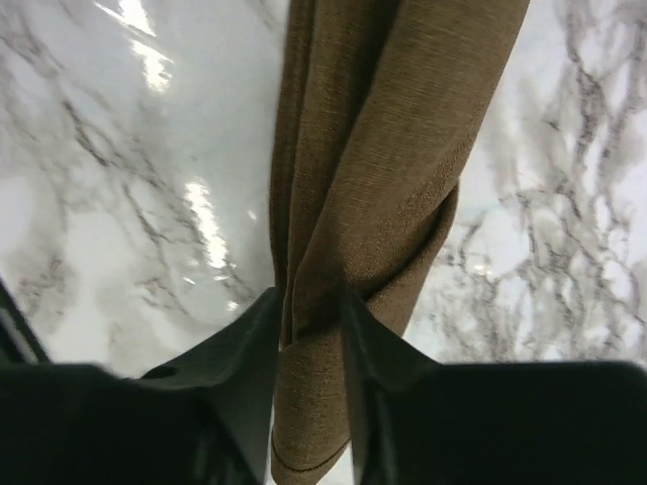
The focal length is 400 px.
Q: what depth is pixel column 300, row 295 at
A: 149mm
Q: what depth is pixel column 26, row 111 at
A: 169mm
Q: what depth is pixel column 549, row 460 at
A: 29mm
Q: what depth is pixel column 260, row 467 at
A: 94mm
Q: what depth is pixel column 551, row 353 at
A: 256mm
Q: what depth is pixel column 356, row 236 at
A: 142mm
